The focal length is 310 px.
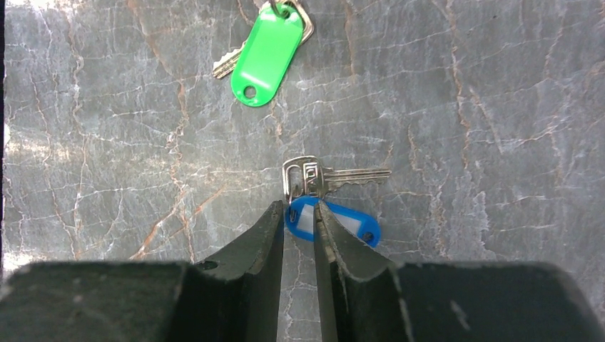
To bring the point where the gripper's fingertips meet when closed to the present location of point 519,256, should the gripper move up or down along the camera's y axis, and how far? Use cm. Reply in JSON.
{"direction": "down", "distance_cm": 2.6}

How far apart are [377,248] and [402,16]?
0.372 ft

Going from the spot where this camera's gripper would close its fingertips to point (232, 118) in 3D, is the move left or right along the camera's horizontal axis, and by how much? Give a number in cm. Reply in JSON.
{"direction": "left", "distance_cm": 3.2}

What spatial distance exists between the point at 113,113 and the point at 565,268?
0.796 feet

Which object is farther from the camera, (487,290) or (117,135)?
(117,135)

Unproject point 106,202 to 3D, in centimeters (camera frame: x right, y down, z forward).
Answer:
(-10.2, 1.6, 16.1)

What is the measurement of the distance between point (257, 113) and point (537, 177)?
0.463 feet

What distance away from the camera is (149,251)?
6.45 inches

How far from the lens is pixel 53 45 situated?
151mm

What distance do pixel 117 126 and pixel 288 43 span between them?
96mm

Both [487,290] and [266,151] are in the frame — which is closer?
[487,290]

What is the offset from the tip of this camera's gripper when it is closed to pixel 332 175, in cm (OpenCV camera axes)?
(1.7, -1.5, 0.5)

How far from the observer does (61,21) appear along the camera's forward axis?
0.150 meters

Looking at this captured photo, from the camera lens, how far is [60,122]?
0.513 ft

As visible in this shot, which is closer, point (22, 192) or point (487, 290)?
point (487, 290)

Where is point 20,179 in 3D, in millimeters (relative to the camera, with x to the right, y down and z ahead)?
(-148, 4, 162)

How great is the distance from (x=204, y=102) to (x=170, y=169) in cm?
3.9

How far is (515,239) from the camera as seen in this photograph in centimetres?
15.5

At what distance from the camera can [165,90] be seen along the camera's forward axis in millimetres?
152

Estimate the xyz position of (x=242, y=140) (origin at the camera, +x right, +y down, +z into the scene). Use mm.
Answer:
(-29, -16, 154)

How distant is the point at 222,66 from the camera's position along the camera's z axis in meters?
0.149

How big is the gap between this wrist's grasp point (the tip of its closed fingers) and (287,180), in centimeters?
1.5

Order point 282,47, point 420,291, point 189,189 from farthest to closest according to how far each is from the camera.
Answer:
1. point 189,189
2. point 282,47
3. point 420,291

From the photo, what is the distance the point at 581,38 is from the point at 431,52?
0.067m

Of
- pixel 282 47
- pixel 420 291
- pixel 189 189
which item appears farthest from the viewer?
pixel 189 189

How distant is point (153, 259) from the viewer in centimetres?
16.4

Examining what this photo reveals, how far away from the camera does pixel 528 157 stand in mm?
149
